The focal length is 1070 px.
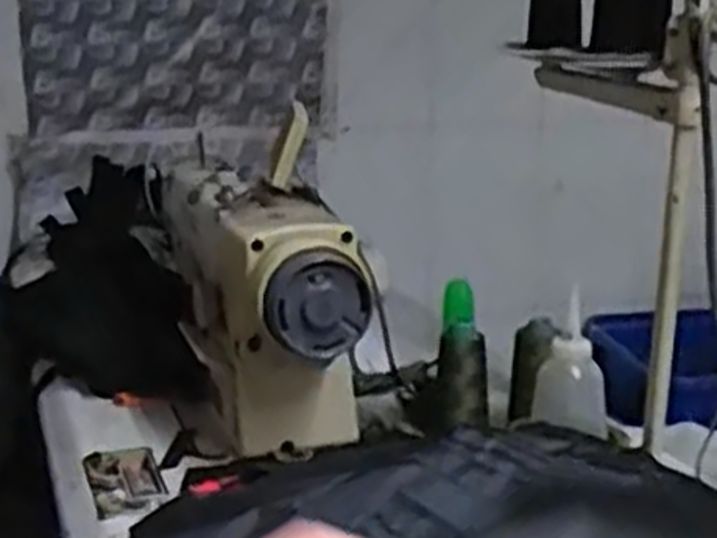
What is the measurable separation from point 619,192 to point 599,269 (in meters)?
0.165

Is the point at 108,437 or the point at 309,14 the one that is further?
the point at 309,14

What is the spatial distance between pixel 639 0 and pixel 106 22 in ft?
3.533

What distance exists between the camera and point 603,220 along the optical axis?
7.233 ft

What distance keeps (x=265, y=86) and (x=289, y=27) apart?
11.3cm

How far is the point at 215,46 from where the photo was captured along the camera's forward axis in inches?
72.51

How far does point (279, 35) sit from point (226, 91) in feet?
0.457

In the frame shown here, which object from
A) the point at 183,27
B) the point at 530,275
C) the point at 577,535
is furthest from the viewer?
the point at 530,275

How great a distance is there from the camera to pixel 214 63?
1.846 metres

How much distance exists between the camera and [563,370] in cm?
88.7

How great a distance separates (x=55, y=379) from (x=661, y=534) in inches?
35.69

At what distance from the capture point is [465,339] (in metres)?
0.958

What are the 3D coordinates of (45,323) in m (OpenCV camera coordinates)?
(-0.435, 0.077, 1.464)

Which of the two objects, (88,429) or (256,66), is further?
(256,66)

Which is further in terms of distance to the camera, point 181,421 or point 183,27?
point 183,27

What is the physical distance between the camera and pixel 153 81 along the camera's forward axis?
1.802 m

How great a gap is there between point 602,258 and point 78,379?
4.494ft

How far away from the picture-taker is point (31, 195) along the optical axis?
1.687 metres

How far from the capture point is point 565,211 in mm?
2173

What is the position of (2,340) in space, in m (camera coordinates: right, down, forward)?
(-0.499, 0.101, 1.469)

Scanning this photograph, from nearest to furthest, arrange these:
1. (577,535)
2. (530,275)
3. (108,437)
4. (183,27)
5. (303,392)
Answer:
(577,535), (303,392), (108,437), (183,27), (530,275)

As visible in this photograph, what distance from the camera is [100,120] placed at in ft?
5.892

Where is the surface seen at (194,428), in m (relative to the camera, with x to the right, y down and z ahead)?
(-0.155, 0.150, 1.006)
